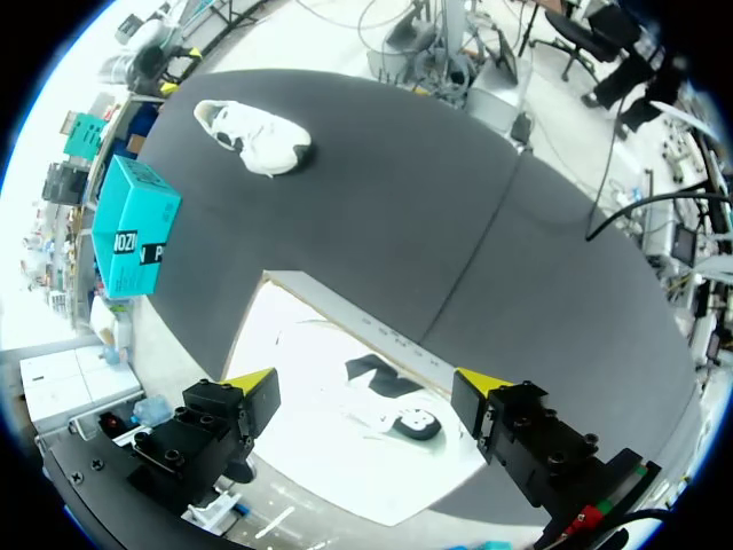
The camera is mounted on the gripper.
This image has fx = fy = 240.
> I'd like the distance from the camera to pixel [432, 107]. Report lengths in inches. Digits only.
12.8
> Tell me how far into the scene pixel [344, 354] sits, measured from the camera. Report lengths in inches. Digits only.
10.2
> Checking: how far is pixel [414, 251] from my camera right now? Report lengths in inches. Digits only.
13.3
> Distance of pixel [482, 146] from the lens? Report lengths in inches. Digits only.
12.2
> i need the depth for pixel [525, 325]
Report lengths in inches. Digits only.
12.0
> I'd like the distance from the camera to pixel [270, 314]. Report lengths in inches. Digits only.
10.9
> Compute the depth of pixel [335, 470] in camera coordinates. Report lengths in inches. Digits only.
10.5
